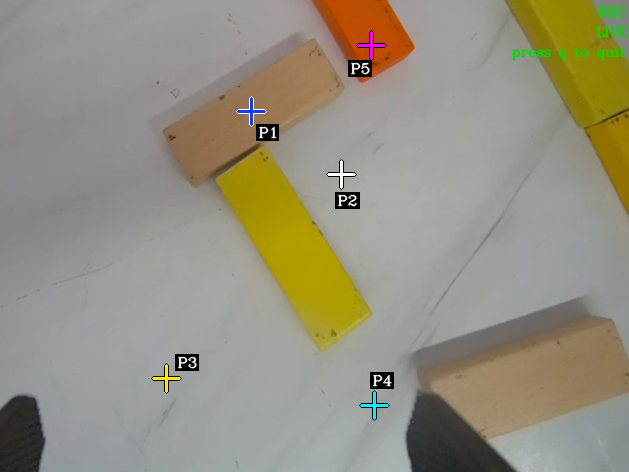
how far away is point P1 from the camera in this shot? Point P1 has a depth from the camera of 22.3 cm.
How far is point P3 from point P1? Straight-line distance, point P3 to point P1: 12.7 cm.
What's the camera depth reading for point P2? Point P2 is at a depth of 24.3 cm.
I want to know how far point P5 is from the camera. As far as I can tell, point P5 is 23.3 cm from the camera.
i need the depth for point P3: In this image, the depth of point P3 is roughly 22.7 cm.
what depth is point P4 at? As far as I can tell, point P4 is 24.3 cm from the camera.
